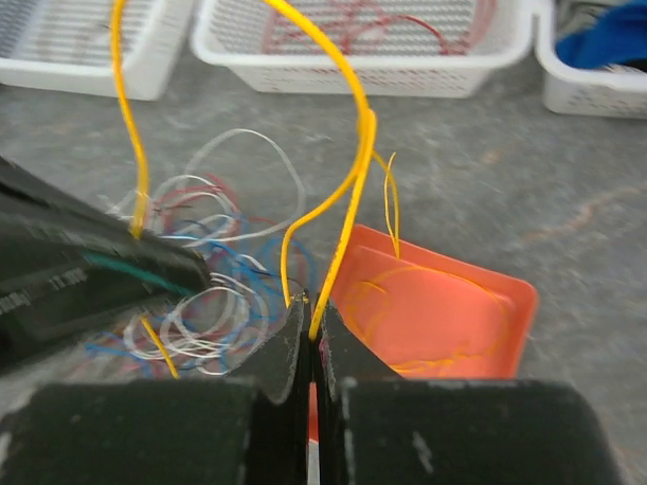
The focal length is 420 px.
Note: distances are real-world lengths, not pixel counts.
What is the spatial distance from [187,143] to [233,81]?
0.348 ft

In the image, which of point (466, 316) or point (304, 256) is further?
point (304, 256)

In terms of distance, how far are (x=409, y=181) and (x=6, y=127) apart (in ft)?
1.93

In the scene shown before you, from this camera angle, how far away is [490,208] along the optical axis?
1.469ft

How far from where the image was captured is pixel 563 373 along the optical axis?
15.28 inches

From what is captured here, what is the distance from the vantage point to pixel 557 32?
17.22 inches

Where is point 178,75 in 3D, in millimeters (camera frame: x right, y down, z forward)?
(-203, -233, 575)

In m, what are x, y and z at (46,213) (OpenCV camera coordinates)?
(-0.088, -0.009, 0.130)

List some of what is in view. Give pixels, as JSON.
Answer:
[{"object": "yellow wire", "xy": [365, 129]}]

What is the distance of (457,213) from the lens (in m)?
0.45

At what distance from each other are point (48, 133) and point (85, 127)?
60 millimetres

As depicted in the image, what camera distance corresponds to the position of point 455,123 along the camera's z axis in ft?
1.59

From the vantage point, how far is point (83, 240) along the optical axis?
0.438 feet

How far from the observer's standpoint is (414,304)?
16.80 inches

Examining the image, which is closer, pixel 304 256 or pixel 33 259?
pixel 33 259

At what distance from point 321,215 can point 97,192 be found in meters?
0.30

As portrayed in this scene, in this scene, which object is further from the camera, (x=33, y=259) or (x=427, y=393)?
(x=33, y=259)

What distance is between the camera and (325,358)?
3.51 inches
